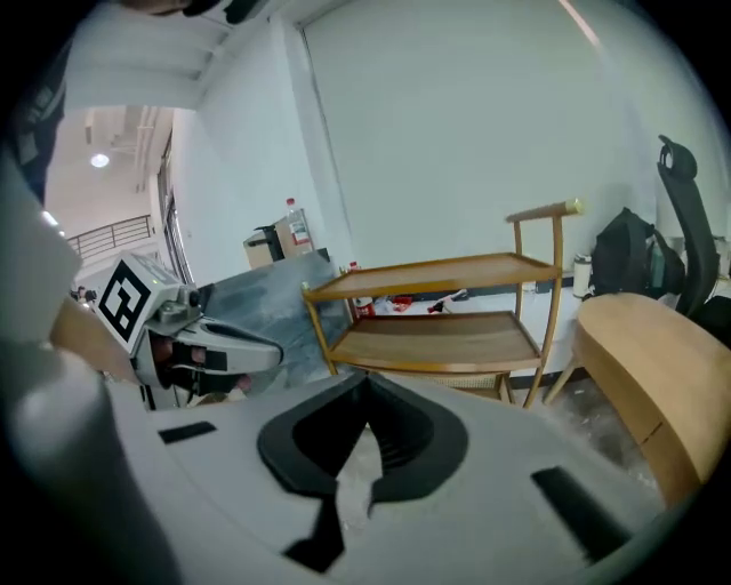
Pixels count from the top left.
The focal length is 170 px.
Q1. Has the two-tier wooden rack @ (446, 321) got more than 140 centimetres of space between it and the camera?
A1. no

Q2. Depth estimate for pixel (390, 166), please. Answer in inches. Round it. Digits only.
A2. 27

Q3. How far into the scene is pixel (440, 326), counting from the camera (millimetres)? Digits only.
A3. 603

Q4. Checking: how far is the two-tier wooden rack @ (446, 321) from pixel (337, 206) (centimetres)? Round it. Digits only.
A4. 72

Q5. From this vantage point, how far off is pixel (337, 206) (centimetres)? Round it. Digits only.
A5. 80

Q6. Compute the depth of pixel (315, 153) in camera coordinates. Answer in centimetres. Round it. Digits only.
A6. 67

